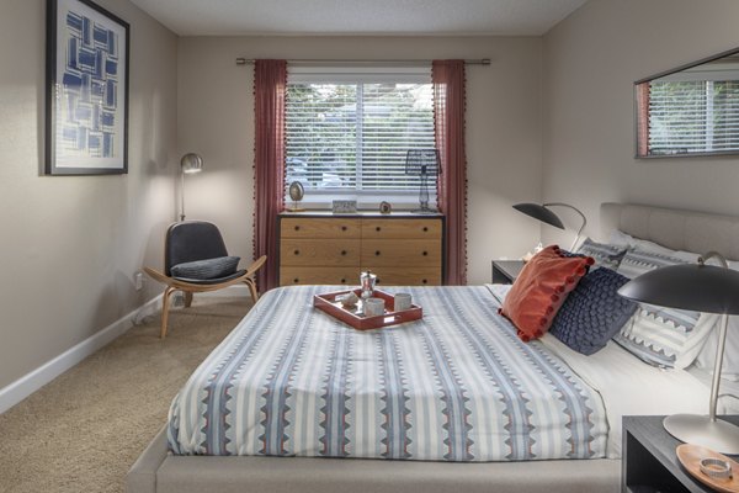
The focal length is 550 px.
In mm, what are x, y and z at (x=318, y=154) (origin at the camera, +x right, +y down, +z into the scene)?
(-495, -889, 5363)

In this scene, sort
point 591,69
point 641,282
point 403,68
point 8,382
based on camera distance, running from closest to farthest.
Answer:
point 641,282, point 8,382, point 591,69, point 403,68

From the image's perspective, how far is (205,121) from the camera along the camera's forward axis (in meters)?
5.27

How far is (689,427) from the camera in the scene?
57.8 inches

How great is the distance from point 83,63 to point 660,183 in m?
3.53

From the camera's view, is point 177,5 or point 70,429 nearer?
point 70,429

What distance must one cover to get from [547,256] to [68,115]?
288 cm

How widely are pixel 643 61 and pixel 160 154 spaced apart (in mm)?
3829

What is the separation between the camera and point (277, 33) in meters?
5.09

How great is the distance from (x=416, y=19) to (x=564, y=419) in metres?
3.80

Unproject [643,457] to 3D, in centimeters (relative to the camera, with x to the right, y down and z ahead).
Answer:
(74, 57, 150)

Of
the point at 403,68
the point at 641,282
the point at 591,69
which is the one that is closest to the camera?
the point at 641,282

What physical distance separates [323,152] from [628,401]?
4.08 m

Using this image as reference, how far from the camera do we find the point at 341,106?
17.5 ft

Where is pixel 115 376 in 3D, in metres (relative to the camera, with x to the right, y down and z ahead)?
(-1.53, 0.78, 3.33)

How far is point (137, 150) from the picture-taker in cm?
441

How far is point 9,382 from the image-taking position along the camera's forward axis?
9.44 feet

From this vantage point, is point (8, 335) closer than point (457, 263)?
Yes

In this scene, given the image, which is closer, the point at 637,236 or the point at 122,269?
the point at 637,236

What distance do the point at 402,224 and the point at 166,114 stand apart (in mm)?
2346

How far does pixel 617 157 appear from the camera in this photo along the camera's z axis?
3619mm

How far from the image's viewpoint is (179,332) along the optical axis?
4246 mm

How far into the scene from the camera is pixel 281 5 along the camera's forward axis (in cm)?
427
